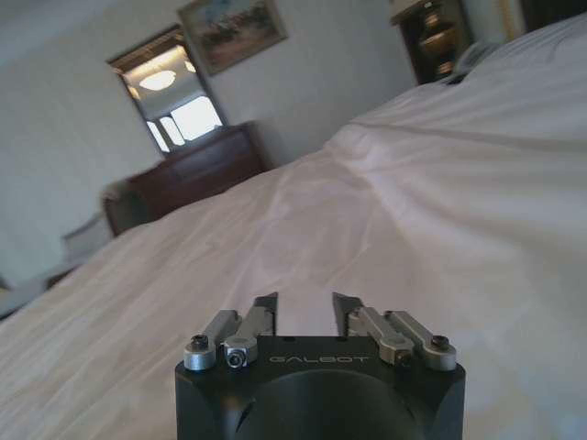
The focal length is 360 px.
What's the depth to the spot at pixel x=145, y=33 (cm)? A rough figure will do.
about 319 centimeters
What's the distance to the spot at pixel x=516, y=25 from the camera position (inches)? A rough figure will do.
about 66 inches
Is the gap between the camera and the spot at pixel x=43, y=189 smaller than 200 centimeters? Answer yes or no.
no
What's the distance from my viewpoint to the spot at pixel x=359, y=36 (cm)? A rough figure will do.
about 319 centimeters
